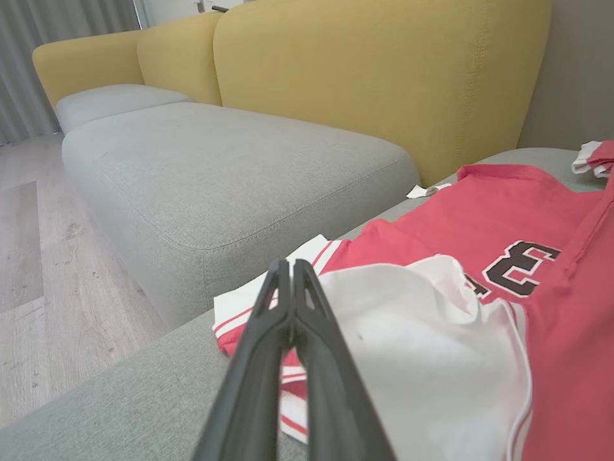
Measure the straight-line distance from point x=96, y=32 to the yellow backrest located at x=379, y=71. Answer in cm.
297.5 cm
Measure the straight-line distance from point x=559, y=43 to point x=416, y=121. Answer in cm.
34.2 cm
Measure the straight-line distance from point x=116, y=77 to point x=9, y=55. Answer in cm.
106.5 cm
